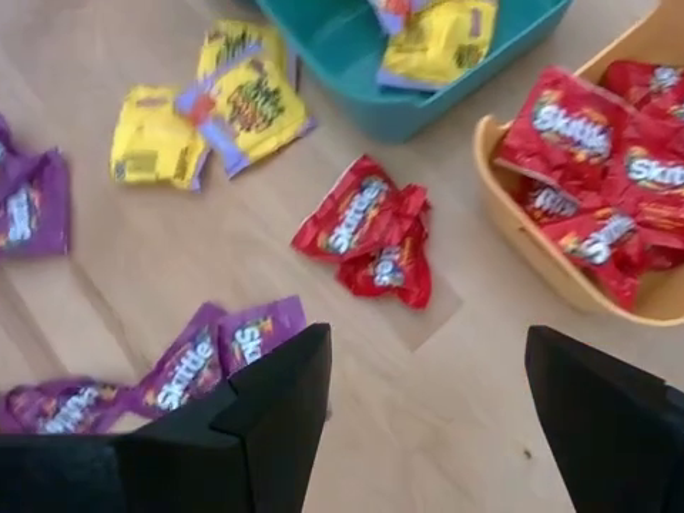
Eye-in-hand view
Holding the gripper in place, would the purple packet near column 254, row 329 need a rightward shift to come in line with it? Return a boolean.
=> true
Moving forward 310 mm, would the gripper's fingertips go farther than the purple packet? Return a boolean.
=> true
